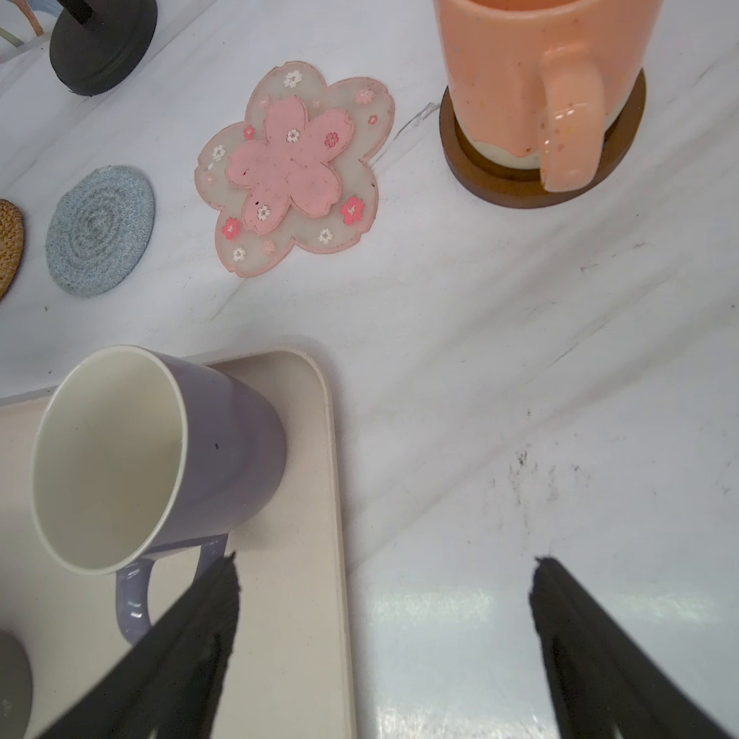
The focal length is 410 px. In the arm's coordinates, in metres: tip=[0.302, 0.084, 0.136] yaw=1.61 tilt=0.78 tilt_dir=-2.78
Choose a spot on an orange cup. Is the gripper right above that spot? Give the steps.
Orange cup: pixel (529, 77)
Where the gripper would land: (453, 520)
Gap right in the picture ≈ 0.050 m
Gap up in the picture ≈ 0.158 m
Picture right, in the arm's axes = (cos(yaw), sin(yaw)) = (cos(1.61), sin(1.61)) = (-0.039, 0.999)
Picture up, in the arm's axes = (-sin(yaw), cos(yaw)) = (-0.999, -0.039)
Move = gap right · picture right + gap up · picture up = 0.050 · (-0.039, 0.999) + 0.158 · (-0.999, -0.039) = (-0.160, 0.044) m
Target = tip + move = (0.302, 0.084) + (-0.160, 0.044) = (0.142, 0.128) m
Distance to move = √((-0.160)² + 0.044²) = 0.166 m
Lined up (within 0.02 m)? 0.166 ≥ 0.02, so no
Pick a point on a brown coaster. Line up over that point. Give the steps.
Brown coaster: pixel (510, 188)
Where the gripper would land: (453, 520)
Gap right in the picture ≈ 0.042 m
Gap up in the picture ≈ 0.161 m
Picture right, in the arm's axes = (cos(yaw), sin(yaw)) = (cos(1.61), sin(1.61)) = (-0.039, 0.999)
Picture up, in the arm's axes = (-sin(yaw), cos(yaw)) = (-0.999, -0.039)
Move = gap right · picture right + gap up · picture up = 0.042 · (-0.039, 0.999) + 0.161 · (-0.999, -0.039) = (-0.162, 0.036) m
Target = tip + move = (0.302, 0.084) + (-0.162, 0.036) = (0.140, 0.120) m
Distance to move = √((-0.162)² + 0.036²) = 0.166 m
Lined up already (within 0.02 m)? 0.166 ≥ 0.02, so no
